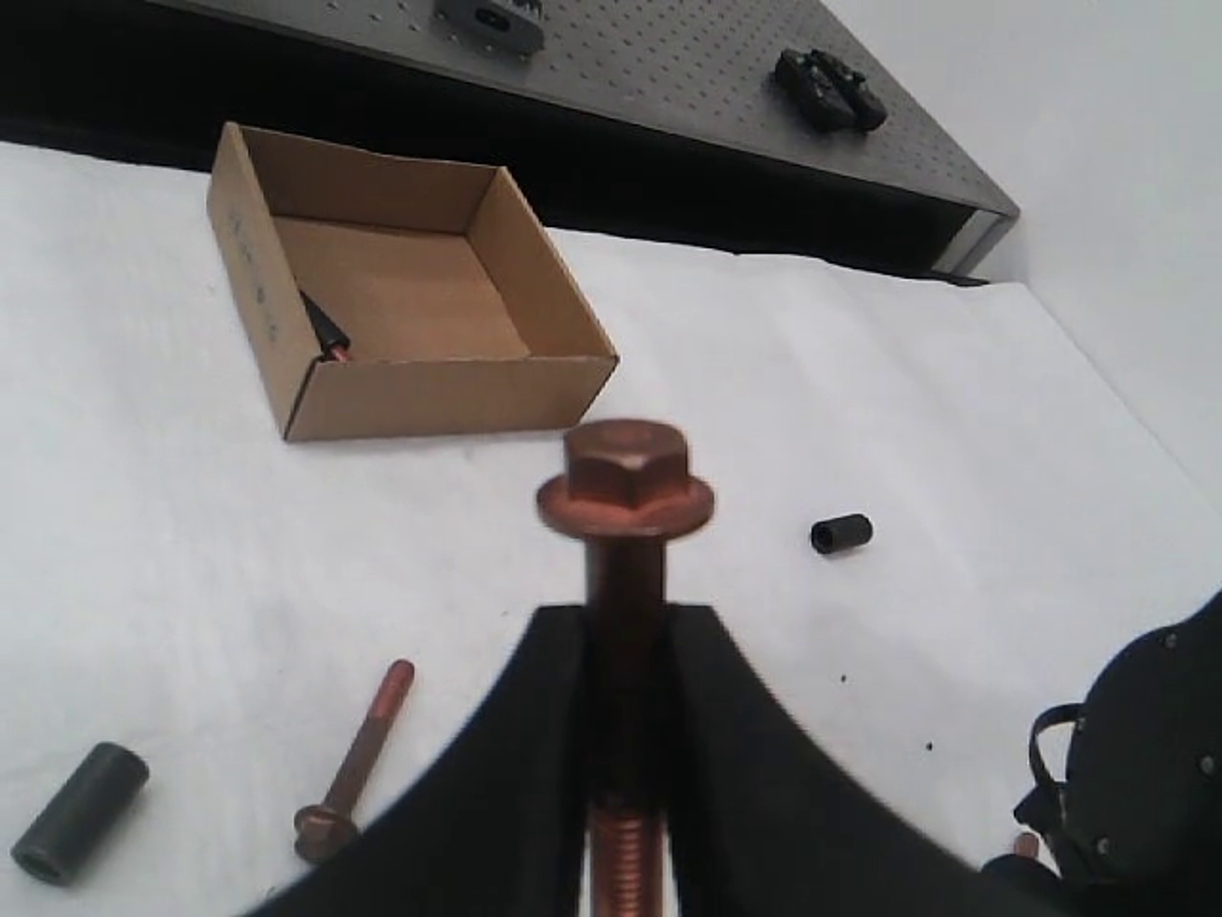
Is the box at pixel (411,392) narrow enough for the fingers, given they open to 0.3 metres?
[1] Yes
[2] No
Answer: [1] Yes
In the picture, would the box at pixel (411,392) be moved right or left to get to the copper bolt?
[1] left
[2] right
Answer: [2] right
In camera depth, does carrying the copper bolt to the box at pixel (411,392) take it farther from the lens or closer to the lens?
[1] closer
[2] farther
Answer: [2] farther
